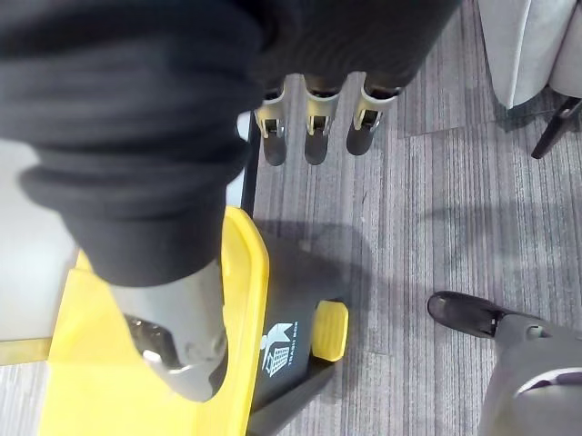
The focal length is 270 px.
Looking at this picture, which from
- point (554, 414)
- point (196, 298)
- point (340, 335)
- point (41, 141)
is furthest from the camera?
point (340, 335)

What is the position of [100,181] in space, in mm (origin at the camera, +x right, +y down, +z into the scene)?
(-29, -8, 45)

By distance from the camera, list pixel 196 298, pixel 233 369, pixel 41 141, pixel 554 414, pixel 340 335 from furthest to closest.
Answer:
pixel 340 335, pixel 233 369, pixel 554 414, pixel 196 298, pixel 41 141

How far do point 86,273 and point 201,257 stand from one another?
1.434 feet

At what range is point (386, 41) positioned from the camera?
6.0cm

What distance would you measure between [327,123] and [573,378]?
9.97 inches

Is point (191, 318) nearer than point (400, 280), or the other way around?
point (191, 318)

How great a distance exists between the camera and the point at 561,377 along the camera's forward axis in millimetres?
197

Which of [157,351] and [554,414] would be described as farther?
[554,414]

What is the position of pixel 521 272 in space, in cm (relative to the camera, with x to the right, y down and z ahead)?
(44.3, 8.0, 50.5)

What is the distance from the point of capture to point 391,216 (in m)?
0.64

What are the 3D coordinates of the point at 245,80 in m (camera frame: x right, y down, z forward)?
(-0.007, -0.028, 0.052)

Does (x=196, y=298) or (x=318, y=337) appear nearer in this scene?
(x=196, y=298)

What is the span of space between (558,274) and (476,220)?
15.8 cm

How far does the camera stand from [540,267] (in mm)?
493

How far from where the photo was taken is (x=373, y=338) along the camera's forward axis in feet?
1.96

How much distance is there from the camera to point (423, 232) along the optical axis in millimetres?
599

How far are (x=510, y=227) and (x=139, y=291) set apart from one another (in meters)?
0.67

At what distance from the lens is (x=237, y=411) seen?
25.2 centimetres

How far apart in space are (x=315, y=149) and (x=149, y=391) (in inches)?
12.08

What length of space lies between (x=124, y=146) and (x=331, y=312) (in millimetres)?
606

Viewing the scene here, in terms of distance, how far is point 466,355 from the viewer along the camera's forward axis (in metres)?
0.52

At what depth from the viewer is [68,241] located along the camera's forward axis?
0.43 metres
